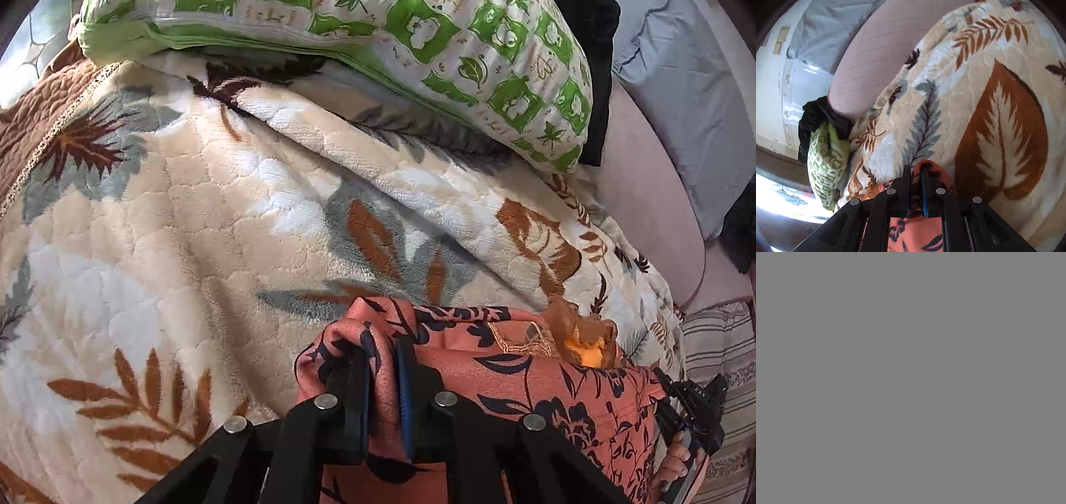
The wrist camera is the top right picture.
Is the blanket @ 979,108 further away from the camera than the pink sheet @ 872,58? No
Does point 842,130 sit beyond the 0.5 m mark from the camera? No
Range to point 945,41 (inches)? 7.1 in
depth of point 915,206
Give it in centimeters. 9.7 cm
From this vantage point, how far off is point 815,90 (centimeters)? 47.0 cm
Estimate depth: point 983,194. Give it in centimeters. 10.1 cm
